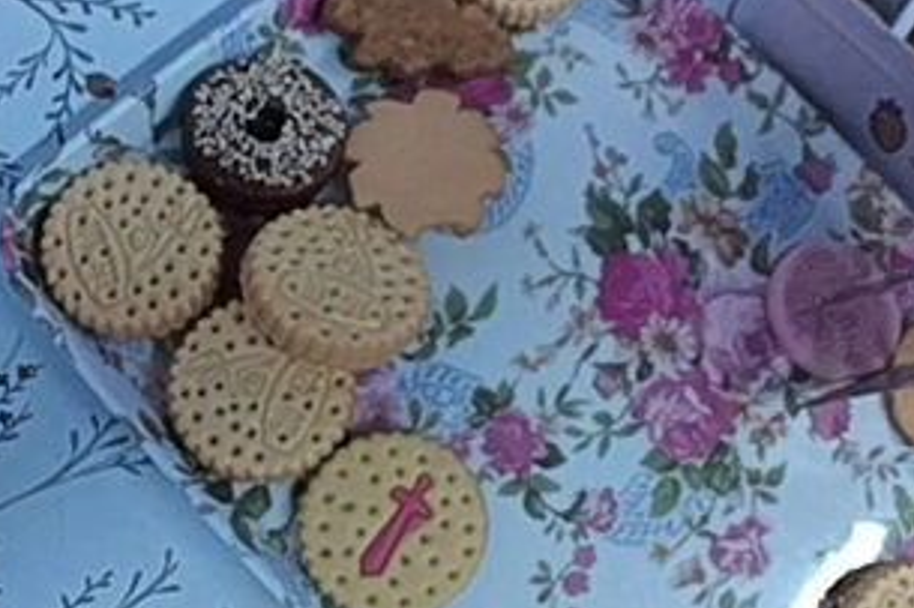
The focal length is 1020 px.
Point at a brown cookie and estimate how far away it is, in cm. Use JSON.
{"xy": [427, 154], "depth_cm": 27.5}
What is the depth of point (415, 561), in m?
0.25
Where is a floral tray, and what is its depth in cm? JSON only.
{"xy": [678, 519], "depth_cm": 26.2}
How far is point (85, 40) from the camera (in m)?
0.30
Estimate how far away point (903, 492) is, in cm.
27.0
